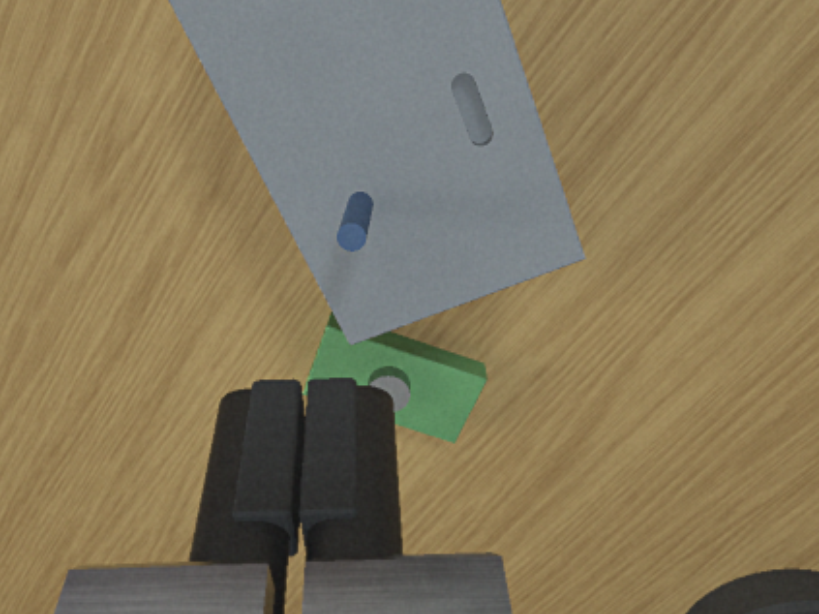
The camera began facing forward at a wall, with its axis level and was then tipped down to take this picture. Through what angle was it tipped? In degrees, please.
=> 64
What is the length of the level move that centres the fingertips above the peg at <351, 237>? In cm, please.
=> 1
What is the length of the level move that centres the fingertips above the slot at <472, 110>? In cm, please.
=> 5
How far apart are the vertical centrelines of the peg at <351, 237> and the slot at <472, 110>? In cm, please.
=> 4
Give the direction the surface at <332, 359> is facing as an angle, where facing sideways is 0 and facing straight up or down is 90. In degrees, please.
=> 90
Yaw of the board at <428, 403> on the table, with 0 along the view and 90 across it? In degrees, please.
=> 71
